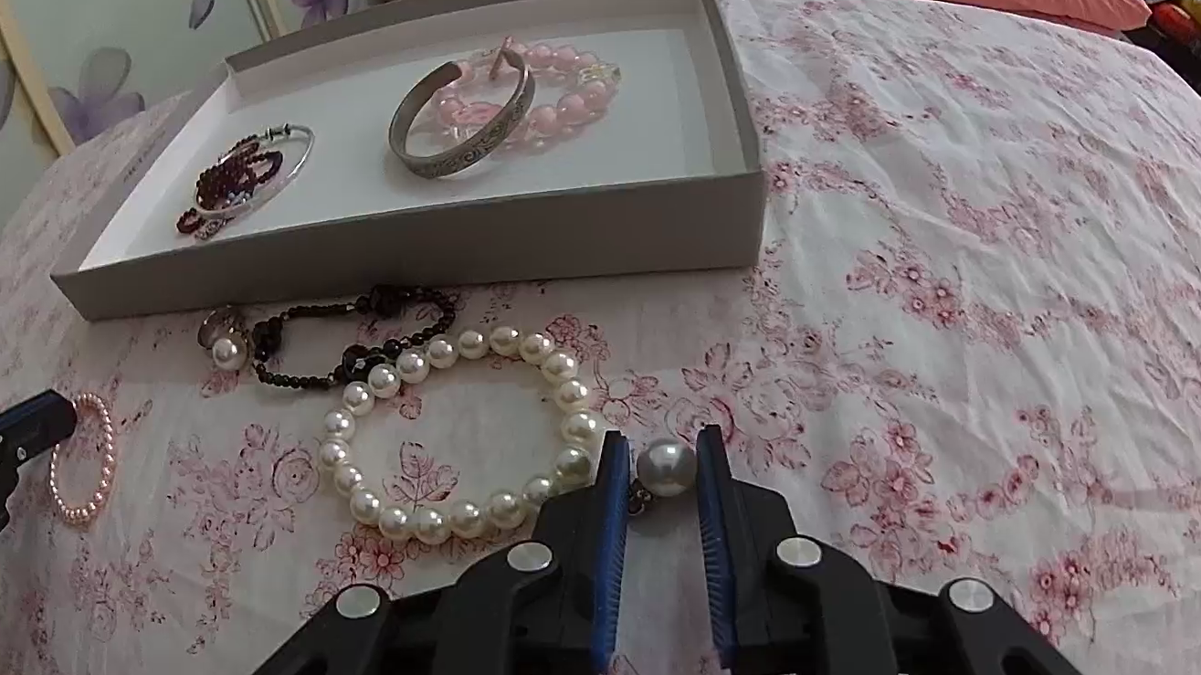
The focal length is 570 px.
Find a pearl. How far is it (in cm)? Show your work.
Location: (666, 464)
Endpoints: (666, 438), (666, 496)
Size in the image = 496 - 438 = 58 px
Real size: about 1.3 cm
Distance = focal length * real size / size in the image = 570 * 1.3 / 58 = 12.8 cm
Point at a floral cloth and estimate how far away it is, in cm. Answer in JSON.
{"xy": [1037, 341], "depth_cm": 14.3}
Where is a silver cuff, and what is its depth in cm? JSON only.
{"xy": [463, 155], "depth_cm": 19.5}
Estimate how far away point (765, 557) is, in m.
0.08
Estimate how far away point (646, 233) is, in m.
0.15
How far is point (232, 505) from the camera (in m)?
0.12
